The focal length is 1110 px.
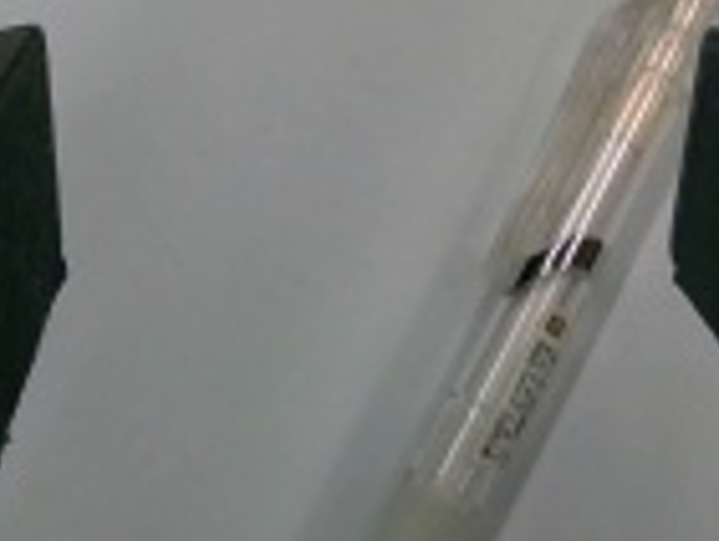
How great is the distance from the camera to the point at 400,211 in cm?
18.1

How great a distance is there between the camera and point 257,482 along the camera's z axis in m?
0.17

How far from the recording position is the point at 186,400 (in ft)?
0.58

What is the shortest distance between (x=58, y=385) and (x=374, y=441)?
52mm

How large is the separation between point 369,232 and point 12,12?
7.9 cm

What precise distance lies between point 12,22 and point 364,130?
6.9cm

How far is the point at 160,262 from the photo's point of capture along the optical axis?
0.18 meters

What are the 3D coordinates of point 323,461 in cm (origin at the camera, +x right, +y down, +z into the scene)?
(-0.6, 2.9, 17.2)

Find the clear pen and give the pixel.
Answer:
(527,364)

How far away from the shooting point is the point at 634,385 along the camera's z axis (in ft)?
0.56

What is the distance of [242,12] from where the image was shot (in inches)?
7.56

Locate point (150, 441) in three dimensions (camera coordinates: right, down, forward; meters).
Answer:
(-0.033, 0.026, 0.176)

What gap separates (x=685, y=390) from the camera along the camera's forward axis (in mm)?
170

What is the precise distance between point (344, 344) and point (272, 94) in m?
0.04

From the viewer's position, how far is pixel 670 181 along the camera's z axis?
0.18 meters
